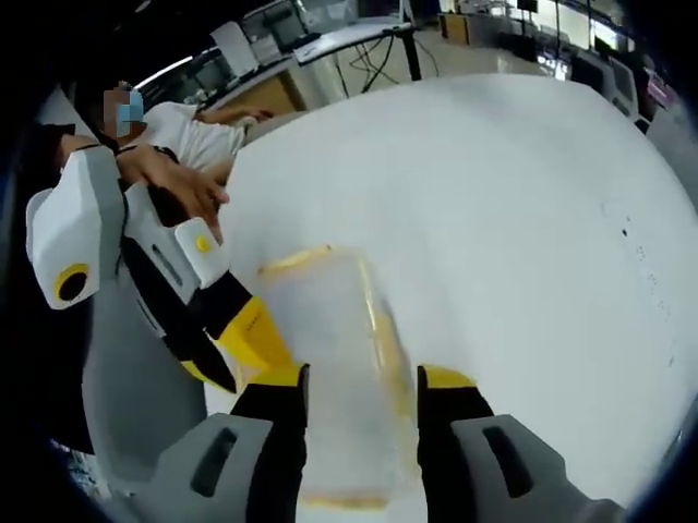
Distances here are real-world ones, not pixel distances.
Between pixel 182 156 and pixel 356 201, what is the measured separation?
74.2 centimetres

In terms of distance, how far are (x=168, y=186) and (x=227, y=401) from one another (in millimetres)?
236

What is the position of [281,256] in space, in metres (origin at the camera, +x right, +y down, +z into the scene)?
(-0.091, -0.010, 0.263)

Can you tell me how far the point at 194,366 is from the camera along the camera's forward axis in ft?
0.382

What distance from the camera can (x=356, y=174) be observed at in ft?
0.943

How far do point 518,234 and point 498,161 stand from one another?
0.113 m

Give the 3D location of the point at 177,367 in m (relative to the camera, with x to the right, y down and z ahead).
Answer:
(-0.272, 0.154, 0.240)

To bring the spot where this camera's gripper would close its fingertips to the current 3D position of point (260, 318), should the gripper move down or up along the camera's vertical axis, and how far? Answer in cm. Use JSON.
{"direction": "up", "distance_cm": 3.1}

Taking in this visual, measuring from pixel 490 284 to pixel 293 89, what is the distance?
215.7 centimetres

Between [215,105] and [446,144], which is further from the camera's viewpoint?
[215,105]

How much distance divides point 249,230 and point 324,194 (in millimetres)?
122

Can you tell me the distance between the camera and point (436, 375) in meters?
0.094

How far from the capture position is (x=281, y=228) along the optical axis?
284mm

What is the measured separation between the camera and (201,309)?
8.7cm

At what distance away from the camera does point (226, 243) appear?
0.311 metres

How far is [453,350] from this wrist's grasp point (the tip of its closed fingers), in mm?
79

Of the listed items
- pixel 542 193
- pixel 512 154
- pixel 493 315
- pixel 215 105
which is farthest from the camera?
pixel 215 105

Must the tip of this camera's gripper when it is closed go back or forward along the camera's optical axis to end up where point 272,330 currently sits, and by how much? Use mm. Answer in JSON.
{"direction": "back", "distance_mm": 26}

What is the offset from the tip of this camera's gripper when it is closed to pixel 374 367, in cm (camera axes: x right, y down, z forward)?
(0.2, 3.1, 5.4)

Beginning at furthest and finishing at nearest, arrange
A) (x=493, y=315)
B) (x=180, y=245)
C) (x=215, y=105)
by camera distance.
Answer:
(x=215, y=105)
(x=493, y=315)
(x=180, y=245)

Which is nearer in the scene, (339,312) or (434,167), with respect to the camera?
(339,312)

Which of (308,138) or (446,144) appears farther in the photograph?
(308,138)

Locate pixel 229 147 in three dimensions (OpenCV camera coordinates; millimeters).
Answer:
(-465, -424, 659)

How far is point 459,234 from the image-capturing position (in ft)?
0.692

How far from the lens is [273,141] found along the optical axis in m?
0.421

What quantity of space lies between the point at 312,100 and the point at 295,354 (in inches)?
88.70

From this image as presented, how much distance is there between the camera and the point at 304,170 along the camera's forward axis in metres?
0.327
